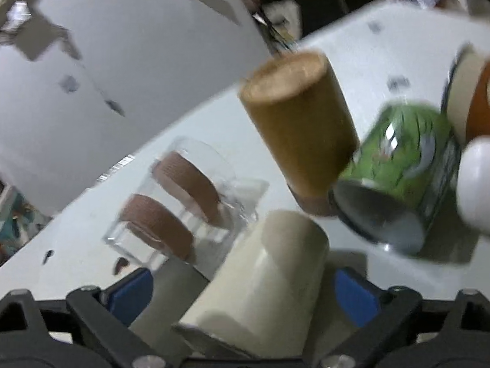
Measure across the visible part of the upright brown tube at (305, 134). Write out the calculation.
True size ≈ 6.5 cm
Edge pixels: (271, 154), (348, 110)
Size in pixels = √((348 - 271)² + (154 - 110)²) = 89 px
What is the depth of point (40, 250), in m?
0.50
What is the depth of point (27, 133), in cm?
97.7
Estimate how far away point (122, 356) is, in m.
0.06
